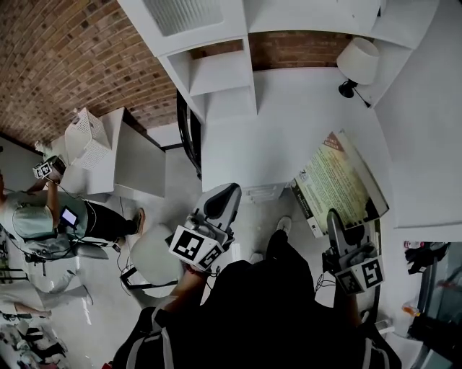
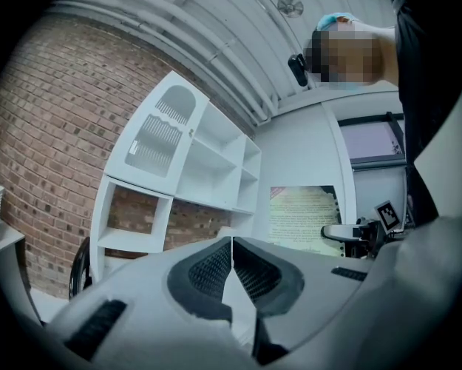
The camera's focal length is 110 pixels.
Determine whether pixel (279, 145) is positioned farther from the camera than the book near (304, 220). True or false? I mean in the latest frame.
True.
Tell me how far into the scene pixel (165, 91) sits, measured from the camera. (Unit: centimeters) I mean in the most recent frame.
41.5cm.
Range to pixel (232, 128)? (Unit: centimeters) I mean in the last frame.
86.2cm.
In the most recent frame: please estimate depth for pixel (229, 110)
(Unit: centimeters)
127.3cm.
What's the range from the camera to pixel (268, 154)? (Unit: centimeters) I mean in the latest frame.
143.8cm.
